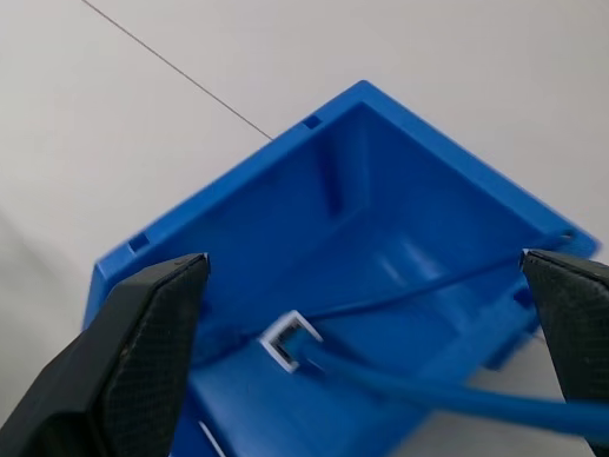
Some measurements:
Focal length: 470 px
- From the camera's point of view, how much farther is the point at [103, 5] than the point at [119, 336]? Tell me briefly.
- The point at [103, 5] is farther from the camera than the point at [119, 336] by 38.2 cm.
- From the camera's point of view, how much farther is the point at [424, 275] than the point at [570, 263]? Tell me briefly.
- The point at [424, 275] is farther from the camera than the point at [570, 263] by 14.5 cm.
- From the camera's point of view, how much farther is the point at [320, 316] than the point at [297, 144]? Tell me briefly.
- The point at [320, 316] is farther from the camera than the point at [297, 144] by 3.2 cm.
- Give the depth of the point at [379, 164] relative to the camera. Tell me briefly.
- The point at [379, 164] sits 22.0 cm from the camera.
- The point at [424, 275] to the point at [320, 316], how far? Tell me briefly.
- Taking depth into account, the point at [424, 275] and the point at [320, 316] are 5.5 cm apart.
